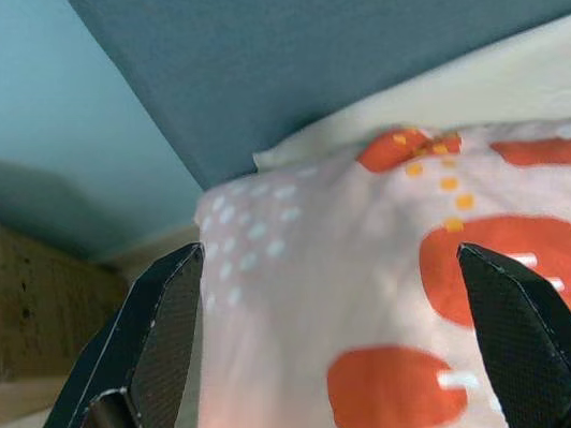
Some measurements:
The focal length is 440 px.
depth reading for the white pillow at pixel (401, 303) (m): 0.181
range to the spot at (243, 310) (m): 0.238
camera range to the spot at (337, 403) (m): 0.181
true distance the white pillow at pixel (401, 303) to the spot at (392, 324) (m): 0.010
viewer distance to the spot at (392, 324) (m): 0.178
